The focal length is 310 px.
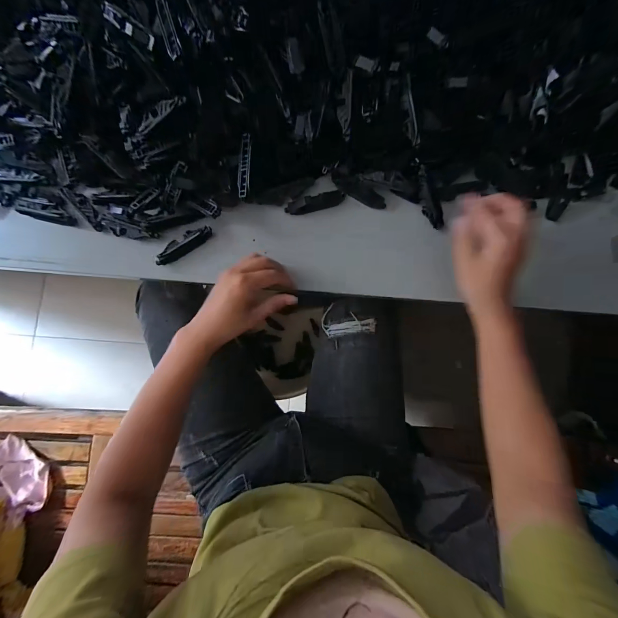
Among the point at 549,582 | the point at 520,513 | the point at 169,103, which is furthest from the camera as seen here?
the point at 169,103

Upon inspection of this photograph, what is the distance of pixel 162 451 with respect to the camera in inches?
12.86

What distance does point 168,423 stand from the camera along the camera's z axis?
0.332 meters

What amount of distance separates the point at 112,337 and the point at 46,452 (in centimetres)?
67.5

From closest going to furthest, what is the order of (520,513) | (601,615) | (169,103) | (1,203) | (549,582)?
(601,615)
(549,582)
(520,513)
(169,103)
(1,203)

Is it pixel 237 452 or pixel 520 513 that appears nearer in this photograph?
pixel 520 513

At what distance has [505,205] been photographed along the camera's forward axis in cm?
33.5

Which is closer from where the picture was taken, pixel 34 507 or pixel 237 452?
pixel 237 452

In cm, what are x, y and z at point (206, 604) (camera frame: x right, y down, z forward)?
(-7.1, 20.4, 21.3)

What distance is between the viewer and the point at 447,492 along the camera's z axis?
19.54 inches

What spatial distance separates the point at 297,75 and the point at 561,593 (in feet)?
1.706

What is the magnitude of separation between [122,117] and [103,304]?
0.976 meters

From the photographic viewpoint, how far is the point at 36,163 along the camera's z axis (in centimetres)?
40.8

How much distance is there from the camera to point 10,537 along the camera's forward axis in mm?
603

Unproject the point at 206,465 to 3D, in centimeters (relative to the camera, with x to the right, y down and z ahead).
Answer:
(-15.5, 23.7, 46.5)

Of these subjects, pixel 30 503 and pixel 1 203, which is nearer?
pixel 1 203

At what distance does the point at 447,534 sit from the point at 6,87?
869 mm

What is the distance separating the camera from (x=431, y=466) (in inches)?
20.11

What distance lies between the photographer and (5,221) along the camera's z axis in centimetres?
41.7

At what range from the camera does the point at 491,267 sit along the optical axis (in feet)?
1.094

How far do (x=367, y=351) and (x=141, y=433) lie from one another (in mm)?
317

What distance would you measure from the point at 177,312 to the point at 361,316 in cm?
29.7

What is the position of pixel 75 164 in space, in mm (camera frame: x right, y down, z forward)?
(-312, -192, 410)
